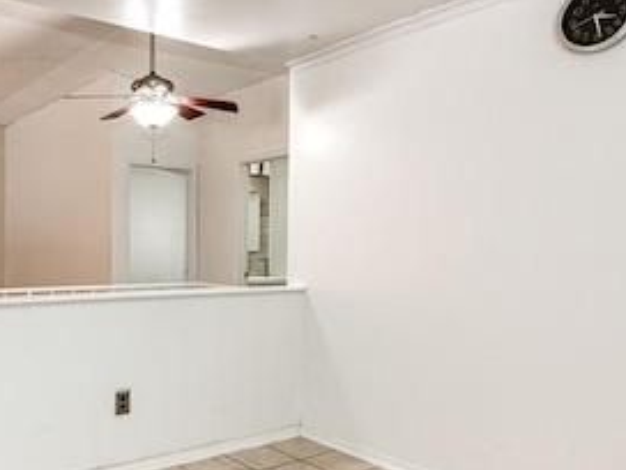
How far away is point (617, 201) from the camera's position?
271cm

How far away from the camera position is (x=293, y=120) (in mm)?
3872

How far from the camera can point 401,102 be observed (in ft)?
11.1

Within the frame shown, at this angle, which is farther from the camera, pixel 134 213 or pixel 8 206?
pixel 8 206

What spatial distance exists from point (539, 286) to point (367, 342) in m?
0.95

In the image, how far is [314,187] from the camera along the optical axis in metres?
3.75

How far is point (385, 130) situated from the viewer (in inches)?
135

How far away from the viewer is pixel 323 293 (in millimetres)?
3687

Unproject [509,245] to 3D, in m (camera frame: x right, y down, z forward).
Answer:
(0.81, 0.06, 2.98)

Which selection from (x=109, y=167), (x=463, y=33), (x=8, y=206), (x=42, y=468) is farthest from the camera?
(x=8, y=206)

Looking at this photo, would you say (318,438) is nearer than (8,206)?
Yes

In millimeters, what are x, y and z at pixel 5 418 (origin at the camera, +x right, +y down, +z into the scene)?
(-1366, 819, 2470)

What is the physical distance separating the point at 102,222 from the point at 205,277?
120 cm

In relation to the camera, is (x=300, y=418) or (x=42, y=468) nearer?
(x=42, y=468)

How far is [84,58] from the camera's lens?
15.7ft

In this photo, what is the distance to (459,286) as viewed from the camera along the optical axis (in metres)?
3.13

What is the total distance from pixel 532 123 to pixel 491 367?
42.6 inches

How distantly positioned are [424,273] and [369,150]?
0.73 metres

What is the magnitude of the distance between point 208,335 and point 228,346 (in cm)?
16

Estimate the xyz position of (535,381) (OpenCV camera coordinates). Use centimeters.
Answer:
(90, 64, 289)

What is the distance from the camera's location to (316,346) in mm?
3714

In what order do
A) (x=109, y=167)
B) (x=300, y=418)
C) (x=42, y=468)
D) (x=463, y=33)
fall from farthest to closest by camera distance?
1. (x=109, y=167)
2. (x=300, y=418)
3. (x=463, y=33)
4. (x=42, y=468)

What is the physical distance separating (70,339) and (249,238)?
3.25m
